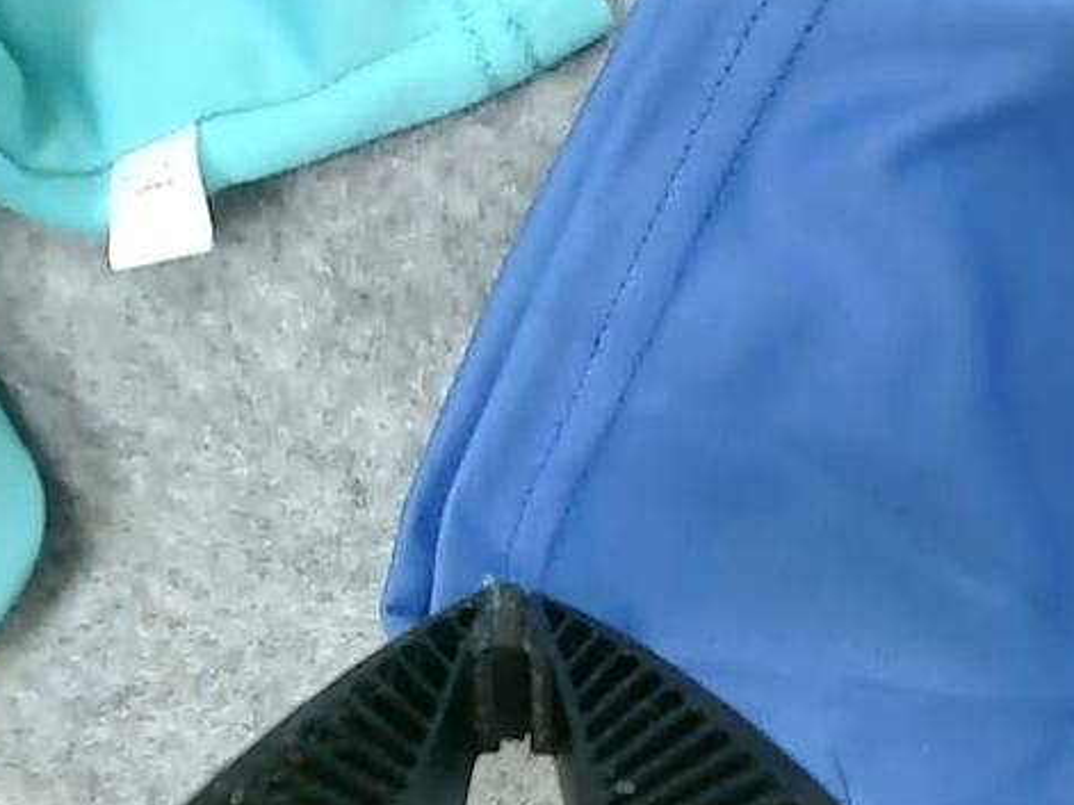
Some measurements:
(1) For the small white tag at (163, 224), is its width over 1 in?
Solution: No
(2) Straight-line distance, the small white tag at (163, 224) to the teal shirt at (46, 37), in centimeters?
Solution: 3.1 cm
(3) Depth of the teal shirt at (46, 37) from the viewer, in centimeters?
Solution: 14.3 cm
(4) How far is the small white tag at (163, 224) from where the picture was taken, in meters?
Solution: 0.141 m
